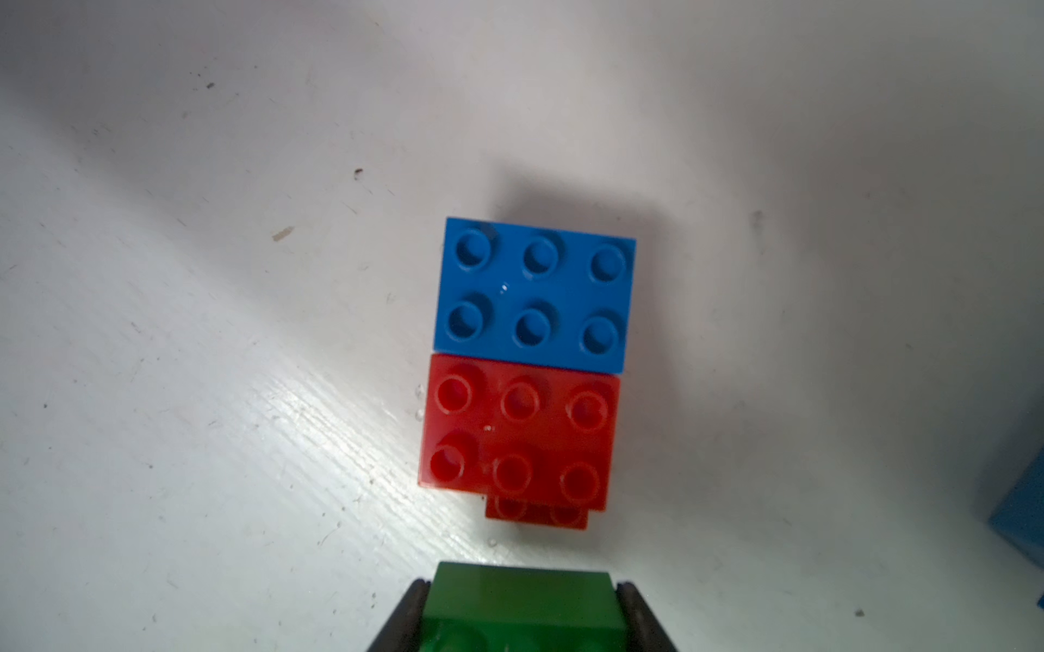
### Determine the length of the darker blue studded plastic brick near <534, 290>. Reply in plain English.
The actual length of the darker blue studded plastic brick near <534, 290> is close to 4.9 cm.

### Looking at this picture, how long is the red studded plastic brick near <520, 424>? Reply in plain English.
Along its longest axis, the red studded plastic brick near <520, 424> measures 5.0 cm.

